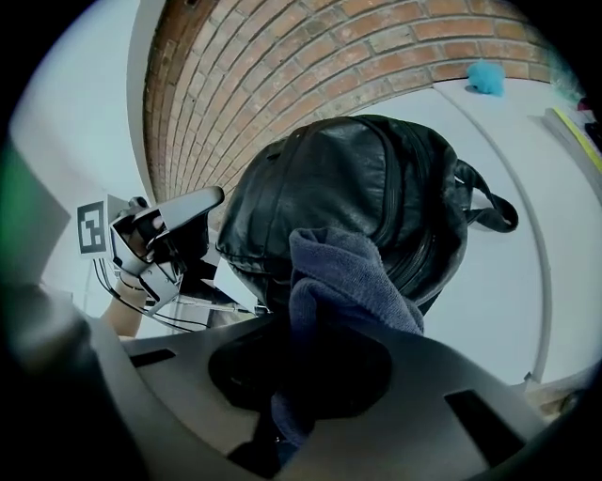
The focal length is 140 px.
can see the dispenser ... No.
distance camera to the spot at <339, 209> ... 12.9 cm.
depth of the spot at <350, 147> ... 14.9 cm.
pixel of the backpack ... <348, 179>
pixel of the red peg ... Can't see any red peg.
